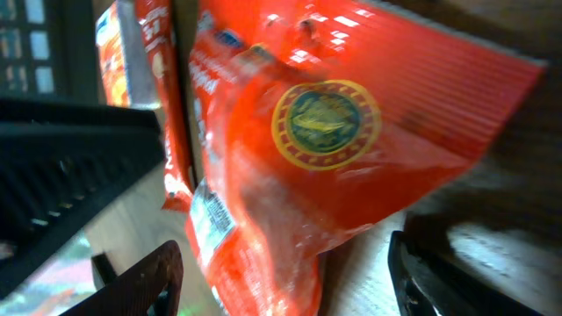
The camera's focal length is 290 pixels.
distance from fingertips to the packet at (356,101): 0.06 m.
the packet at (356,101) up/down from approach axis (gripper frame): Up by 0.05 m.
